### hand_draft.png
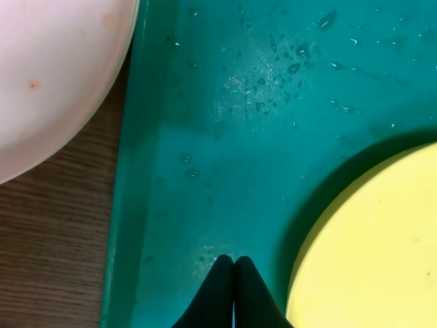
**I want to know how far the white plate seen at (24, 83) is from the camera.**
4.9 in.

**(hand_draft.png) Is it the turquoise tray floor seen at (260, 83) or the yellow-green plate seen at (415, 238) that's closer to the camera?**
The turquoise tray floor.

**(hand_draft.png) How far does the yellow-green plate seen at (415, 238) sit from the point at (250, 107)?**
4.7 in.

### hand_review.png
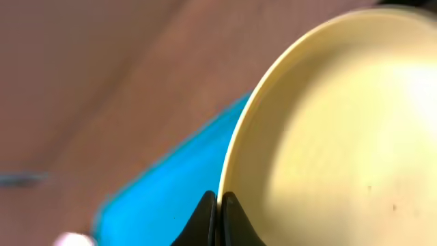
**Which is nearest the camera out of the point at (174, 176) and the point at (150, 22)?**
The point at (174, 176).

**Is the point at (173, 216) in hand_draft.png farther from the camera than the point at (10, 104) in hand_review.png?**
No.

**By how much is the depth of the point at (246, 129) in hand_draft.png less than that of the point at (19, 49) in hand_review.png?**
9.9 in.

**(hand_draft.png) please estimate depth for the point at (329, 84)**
5.5 in.

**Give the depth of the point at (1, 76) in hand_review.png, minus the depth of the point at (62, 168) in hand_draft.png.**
11.0 in.

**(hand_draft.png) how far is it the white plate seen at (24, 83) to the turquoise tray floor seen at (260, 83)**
3.9 in.

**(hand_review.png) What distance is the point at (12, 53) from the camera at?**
15.4 in.

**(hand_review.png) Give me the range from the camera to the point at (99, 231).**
15.6 in.

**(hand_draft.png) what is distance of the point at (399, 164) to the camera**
5.7 in.

